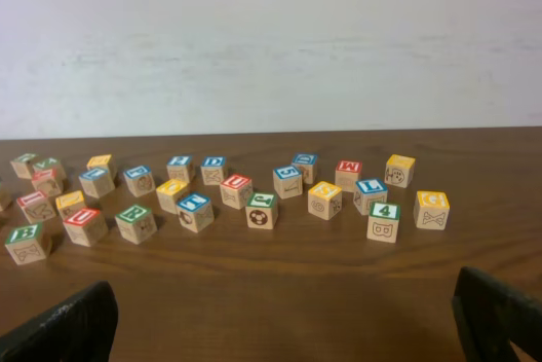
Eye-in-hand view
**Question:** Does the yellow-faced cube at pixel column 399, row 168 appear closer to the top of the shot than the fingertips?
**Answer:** Yes

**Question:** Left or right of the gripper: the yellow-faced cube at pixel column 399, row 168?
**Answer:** Right

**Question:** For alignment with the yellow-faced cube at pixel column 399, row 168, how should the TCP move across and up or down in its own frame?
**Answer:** Right by 157 millimeters / down by 89 millimeters

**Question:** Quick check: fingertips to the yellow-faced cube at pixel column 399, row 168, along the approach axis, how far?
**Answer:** About 329 millimeters

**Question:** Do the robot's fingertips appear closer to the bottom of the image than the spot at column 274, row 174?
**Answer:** Yes

